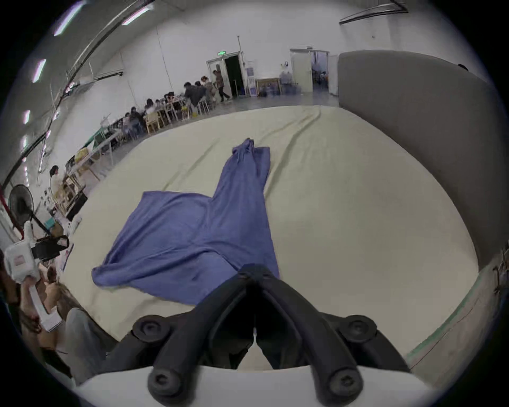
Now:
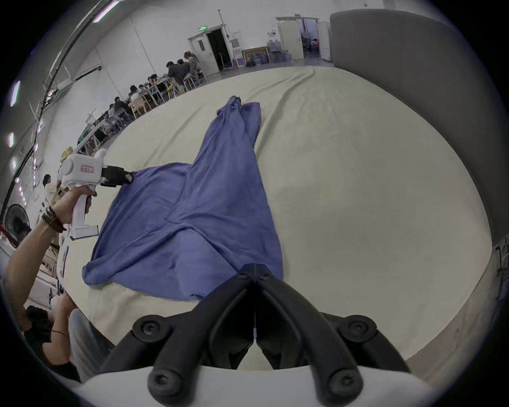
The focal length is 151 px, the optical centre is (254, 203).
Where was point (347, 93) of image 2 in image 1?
[347, 139]
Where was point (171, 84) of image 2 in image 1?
[186, 104]
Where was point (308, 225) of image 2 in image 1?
[300, 256]
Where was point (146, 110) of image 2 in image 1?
[160, 126]
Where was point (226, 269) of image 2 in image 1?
hidden
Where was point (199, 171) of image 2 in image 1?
[218, 205]
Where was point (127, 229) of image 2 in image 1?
[148, 243]
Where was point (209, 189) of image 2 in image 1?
[226, 222]
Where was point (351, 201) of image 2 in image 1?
[335, 239]
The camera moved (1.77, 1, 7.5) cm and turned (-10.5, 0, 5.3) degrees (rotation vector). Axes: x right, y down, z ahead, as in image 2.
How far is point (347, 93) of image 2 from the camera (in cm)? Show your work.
Match in image 1: (347, 139)
Lens distortion: too large to triangulate
Depth by eye: about 40.0 cm
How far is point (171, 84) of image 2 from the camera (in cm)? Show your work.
Match in image 1: (186, 104)
Lens distortion: too large to triangulate
Depth by eye: about 319.7 cm
